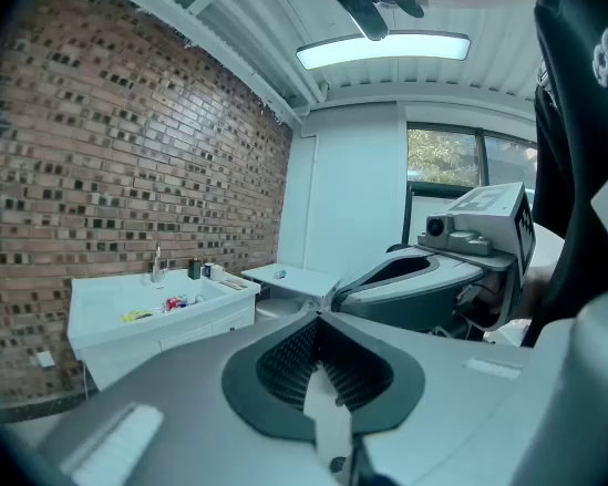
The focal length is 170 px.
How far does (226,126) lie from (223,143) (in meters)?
0.153

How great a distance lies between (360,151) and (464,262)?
1964 mm

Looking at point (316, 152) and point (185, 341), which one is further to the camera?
point (316, 152)

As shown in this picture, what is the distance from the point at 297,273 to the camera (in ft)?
5.685

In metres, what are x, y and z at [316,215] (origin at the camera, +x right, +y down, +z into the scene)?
(0.140, -0.324, 1.921)

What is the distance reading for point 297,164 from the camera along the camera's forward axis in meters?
2.004

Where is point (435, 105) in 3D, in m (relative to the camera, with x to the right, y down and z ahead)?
(1.465, -1.562, 1.196)

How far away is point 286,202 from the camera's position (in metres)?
2.097

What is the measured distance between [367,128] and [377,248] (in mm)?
1389

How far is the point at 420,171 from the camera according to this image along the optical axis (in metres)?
1.595

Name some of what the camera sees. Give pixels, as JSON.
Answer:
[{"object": "sink cabinet", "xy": [171, 335]}]

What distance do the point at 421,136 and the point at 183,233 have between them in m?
2.661

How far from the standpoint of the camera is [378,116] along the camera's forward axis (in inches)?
60.24

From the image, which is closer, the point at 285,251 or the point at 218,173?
the point at 218,173

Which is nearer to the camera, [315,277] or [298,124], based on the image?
[315,277]

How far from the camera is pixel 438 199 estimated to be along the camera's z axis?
5.040ft

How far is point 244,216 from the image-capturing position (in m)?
1.586

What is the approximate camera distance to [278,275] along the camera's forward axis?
1499 mm
